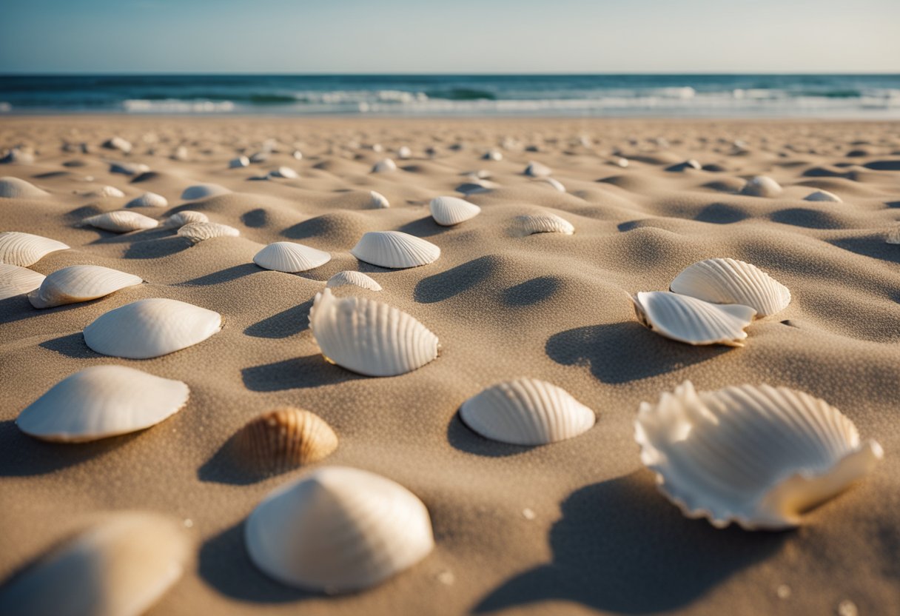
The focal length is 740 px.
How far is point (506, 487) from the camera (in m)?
0.271
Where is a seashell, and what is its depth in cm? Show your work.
Pixel: (750, 453)
Opposite edges: (638, 442), (875, 462)
Size in pixels = sqrt((875 - 638)^2 + (462 - 442)^2) = 238 px
Physical size ≈ 8.0 cm
Depth = focal length * physical size / size in pixels = 740 * 8.0 / 238 = 24.9 cm
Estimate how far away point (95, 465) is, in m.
0.280
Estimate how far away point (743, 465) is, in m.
0.245
